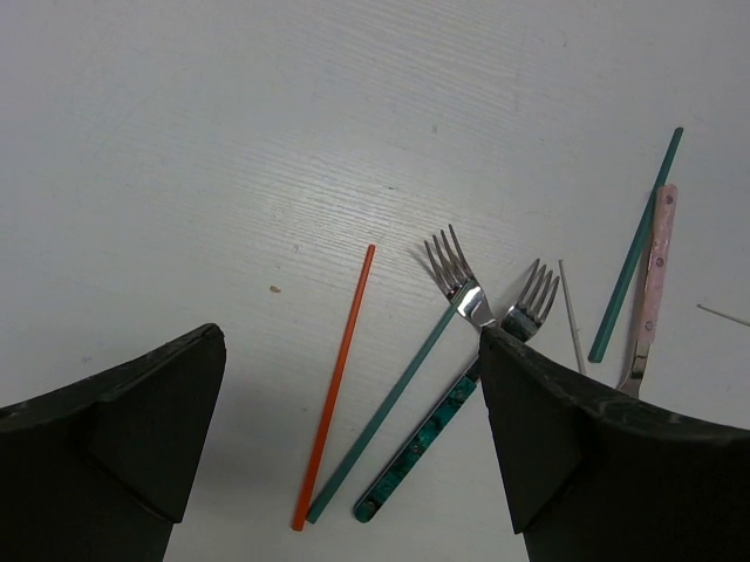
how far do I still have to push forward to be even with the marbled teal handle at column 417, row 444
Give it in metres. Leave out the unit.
0.027
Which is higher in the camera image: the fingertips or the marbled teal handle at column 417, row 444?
The fingertips.
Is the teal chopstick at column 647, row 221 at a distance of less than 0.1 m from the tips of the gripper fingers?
No.
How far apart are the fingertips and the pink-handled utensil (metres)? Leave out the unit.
0.294
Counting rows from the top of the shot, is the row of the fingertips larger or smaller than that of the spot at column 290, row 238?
Larger.
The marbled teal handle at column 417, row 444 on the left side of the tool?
No.
